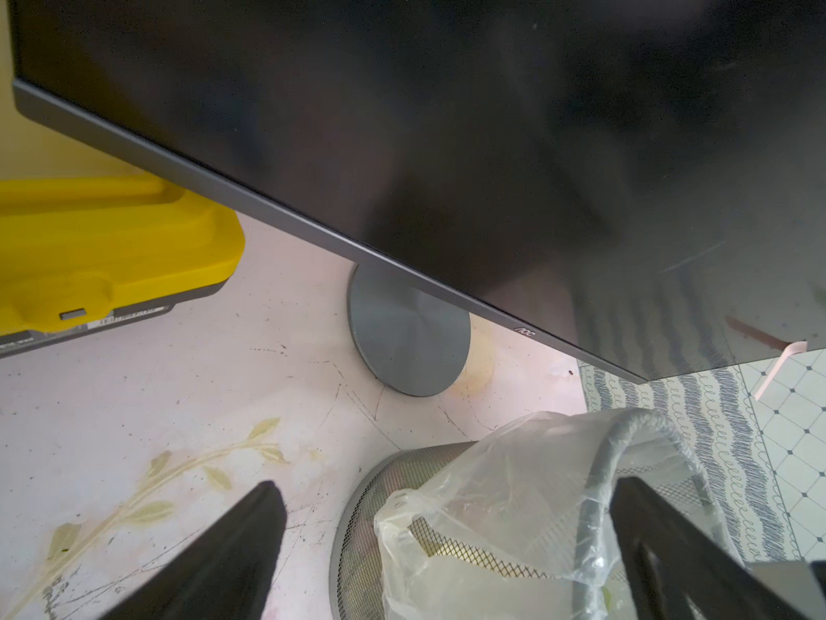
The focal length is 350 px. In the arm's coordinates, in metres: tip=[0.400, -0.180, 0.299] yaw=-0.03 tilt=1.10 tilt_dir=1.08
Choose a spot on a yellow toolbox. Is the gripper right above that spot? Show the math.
Yellow toolbox: pixel (82, 254)
Going straight down, the gripper lands at: (225, 490)
Gap right in the picture: about -0.104 m
Gap up in the picture: about 0.081 m
Picture right, in the arm's axes = (cos(yaw), sin(yaw)) = (cos(-0.03), sin(-0.03)) = (1.000, -0.030)
Picture up, in the arm's axes = (-sin(yaw), cos(yaw)) = (0.030, 1.000)
Move = gap right * picture right + gap up * picture up = -0.104 * (1.000, -0.030) + 0.081 * (0.030, 1.000) = (-0.102, 0.084) m
Goal = tip + move = (0.400, -0.180) + (-0.102, 0.084) = (0.298, -0.096) m
Distance to move = sqrt((-0.102)^2 + 0.084^2) = 0.132 m
Lined up (within 0.02 m)? 0.132 >= 0.02, so no
